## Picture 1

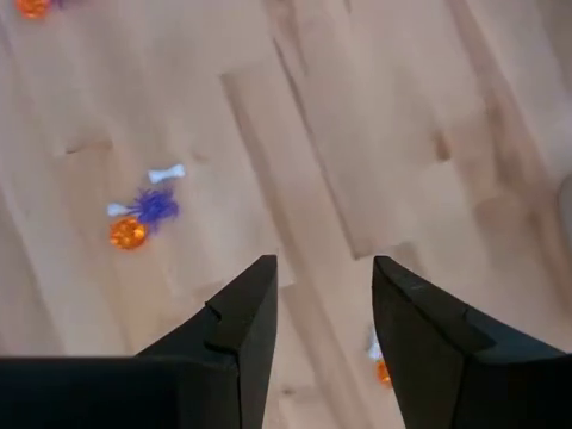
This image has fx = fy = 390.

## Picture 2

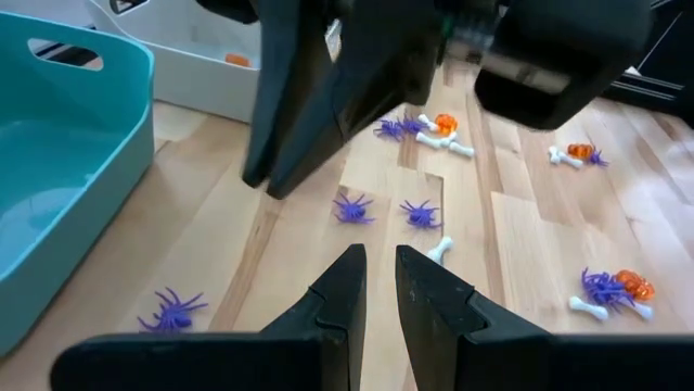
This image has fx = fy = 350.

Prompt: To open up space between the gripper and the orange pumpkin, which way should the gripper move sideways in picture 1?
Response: right

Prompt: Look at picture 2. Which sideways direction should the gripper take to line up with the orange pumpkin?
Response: right

